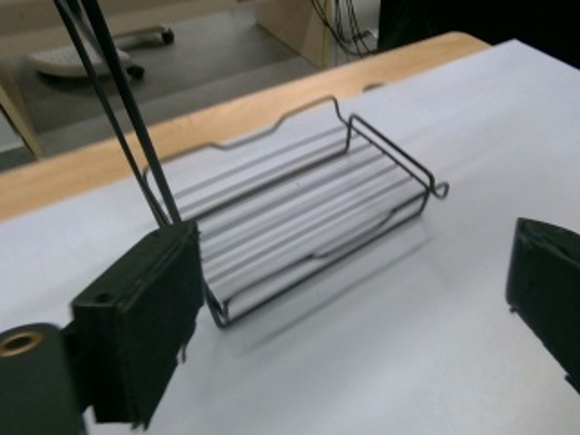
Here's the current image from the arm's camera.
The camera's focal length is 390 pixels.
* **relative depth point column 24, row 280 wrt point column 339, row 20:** -55.8 inches
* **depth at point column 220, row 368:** 10.2 inches
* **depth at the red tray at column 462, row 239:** not in frame
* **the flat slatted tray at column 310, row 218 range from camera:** 13.5 inches
